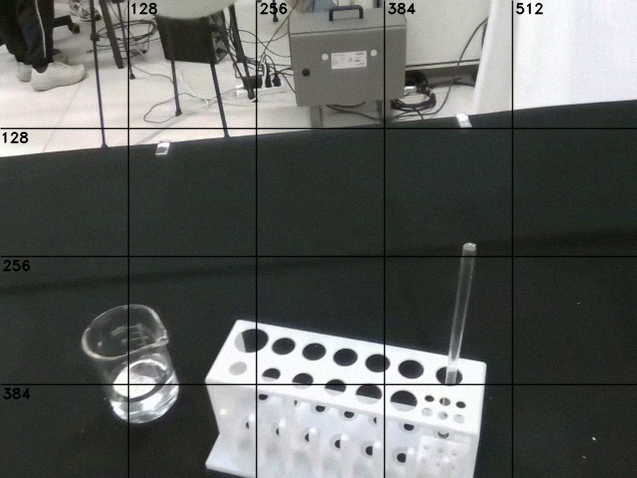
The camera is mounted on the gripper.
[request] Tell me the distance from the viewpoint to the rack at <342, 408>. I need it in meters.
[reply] It's 0.49 m away.
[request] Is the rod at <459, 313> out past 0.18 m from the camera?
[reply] Yes
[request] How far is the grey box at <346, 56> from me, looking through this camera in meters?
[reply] About 2.36 m.
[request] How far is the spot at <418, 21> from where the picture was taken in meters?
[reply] The camera is 2.57 m from the spot at <418, 21>.
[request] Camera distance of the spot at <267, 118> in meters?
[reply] Estimated at 2.63 m.
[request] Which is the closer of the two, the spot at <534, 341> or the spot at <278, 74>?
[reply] The spot at <534, 341>.
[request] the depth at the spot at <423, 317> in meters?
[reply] It's roughly 0.68 m from the lens.
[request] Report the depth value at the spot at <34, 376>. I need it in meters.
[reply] The depth is 0.65 m.
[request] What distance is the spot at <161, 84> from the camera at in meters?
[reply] I'd estimate 2.95 m.
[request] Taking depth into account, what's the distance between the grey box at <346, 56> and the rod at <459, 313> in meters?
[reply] 2.07 m
